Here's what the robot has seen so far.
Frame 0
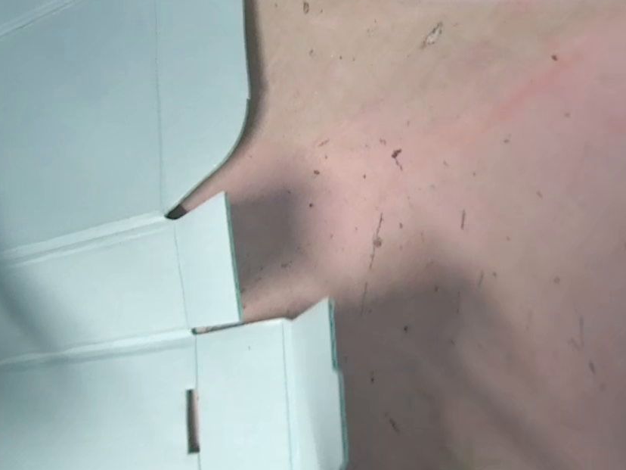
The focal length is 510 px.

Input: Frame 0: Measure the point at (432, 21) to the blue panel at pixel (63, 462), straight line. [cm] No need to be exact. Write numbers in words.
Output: Twenty centimetres.
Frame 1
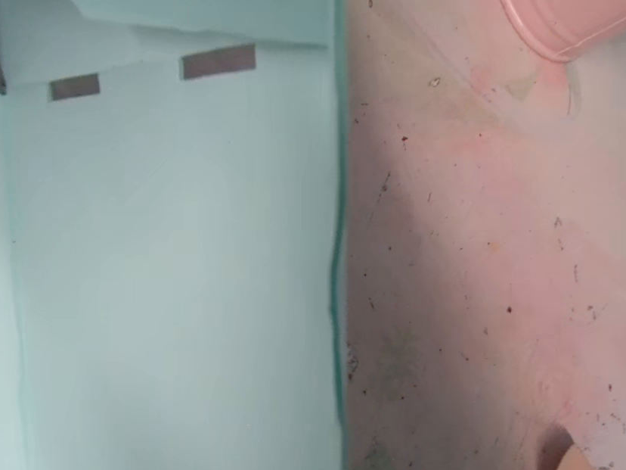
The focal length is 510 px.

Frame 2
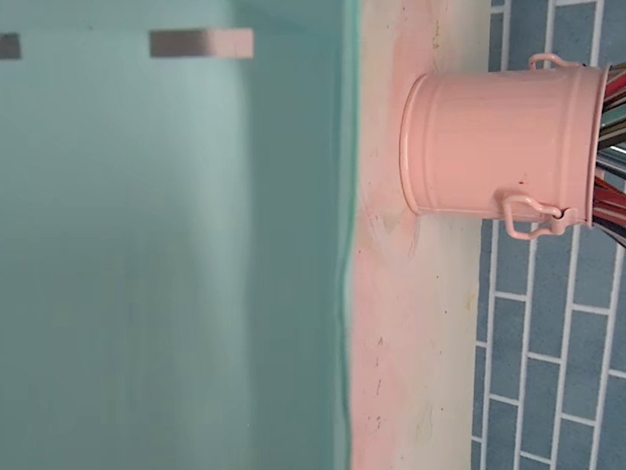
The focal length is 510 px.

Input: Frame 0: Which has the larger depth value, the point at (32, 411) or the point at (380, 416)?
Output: The point at (32, 411).
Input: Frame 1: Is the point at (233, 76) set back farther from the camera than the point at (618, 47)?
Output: No.
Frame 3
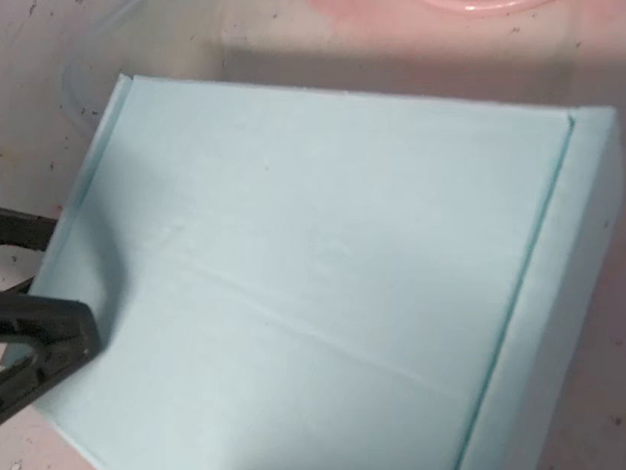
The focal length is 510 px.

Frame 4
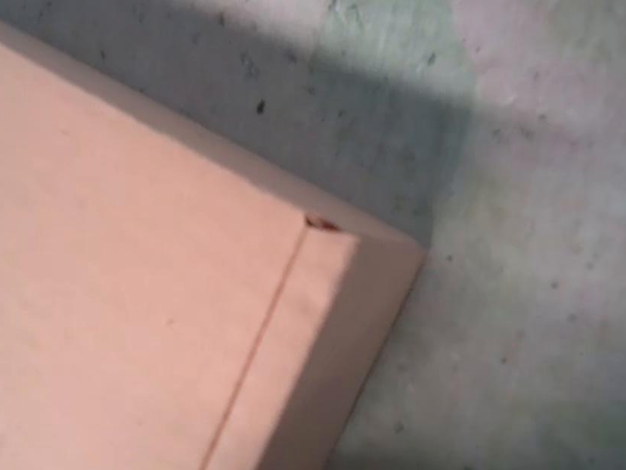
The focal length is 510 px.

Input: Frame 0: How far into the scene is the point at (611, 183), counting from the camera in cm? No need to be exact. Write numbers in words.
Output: Fourteen centimetres.
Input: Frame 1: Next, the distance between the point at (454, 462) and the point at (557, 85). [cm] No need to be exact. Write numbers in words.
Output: Twenty-two centimetres.
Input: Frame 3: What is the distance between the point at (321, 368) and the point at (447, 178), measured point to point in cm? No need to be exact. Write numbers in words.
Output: Four centimetres.
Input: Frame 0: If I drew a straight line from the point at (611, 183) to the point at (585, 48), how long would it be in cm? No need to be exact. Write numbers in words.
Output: Four centimetres.
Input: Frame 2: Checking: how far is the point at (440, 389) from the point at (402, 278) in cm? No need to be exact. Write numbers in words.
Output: Sixteen centimetres.
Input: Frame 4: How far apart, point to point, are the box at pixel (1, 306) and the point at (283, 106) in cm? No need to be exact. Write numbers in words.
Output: Six centimetres.
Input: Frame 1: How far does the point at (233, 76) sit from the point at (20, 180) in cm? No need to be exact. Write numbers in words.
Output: Nine centimetres.
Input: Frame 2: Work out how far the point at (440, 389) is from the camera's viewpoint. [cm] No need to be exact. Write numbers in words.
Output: Forty-eight centimetres.
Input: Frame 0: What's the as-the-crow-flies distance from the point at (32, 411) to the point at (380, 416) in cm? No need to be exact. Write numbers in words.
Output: Fourteen centimetres.
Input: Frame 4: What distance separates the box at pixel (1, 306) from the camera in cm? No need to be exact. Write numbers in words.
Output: Nine centimetres.
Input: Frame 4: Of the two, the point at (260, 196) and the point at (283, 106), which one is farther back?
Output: The point at (283, 106).
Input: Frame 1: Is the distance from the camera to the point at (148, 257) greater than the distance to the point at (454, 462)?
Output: No.
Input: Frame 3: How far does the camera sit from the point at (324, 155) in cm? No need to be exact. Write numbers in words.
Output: Twelve centimetres.
